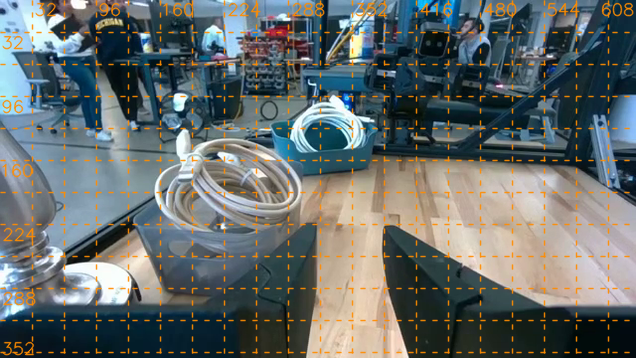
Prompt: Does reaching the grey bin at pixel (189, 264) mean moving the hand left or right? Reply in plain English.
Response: Easy: left.

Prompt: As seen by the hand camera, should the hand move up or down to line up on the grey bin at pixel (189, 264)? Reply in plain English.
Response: Go down.

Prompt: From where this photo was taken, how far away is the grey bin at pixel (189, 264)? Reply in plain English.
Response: It's about 320 mm away.

